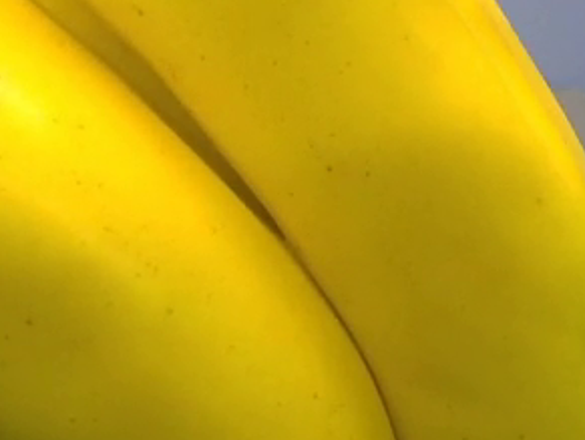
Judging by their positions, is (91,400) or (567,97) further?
(567,97)

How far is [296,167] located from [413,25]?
0.016m

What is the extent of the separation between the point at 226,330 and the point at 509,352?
28mm

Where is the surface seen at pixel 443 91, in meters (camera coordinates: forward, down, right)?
(0.071, -0.012, 0.014)

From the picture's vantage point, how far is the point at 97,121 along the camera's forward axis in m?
0.071

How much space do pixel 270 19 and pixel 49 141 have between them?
21 millimetres

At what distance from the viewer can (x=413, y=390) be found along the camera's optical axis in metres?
0.078

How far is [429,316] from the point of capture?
76mm

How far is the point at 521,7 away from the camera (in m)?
0.698

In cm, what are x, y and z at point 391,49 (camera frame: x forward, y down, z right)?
(7.0, -1.5, 0.9)

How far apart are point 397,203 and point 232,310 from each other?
1.8 centimetres

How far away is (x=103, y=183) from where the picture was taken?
69 mm

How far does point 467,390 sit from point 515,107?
0.094 feet

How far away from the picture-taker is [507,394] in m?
0.078

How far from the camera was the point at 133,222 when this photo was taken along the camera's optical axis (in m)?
0.069

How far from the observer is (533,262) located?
7.5 cm

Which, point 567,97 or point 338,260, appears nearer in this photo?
point 338,260

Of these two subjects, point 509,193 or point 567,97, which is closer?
point 509,193

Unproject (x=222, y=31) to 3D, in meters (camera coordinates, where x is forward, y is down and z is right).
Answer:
(0.071, -0.016, -0.006)

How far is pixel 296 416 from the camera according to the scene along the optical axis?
7.3 centimetres
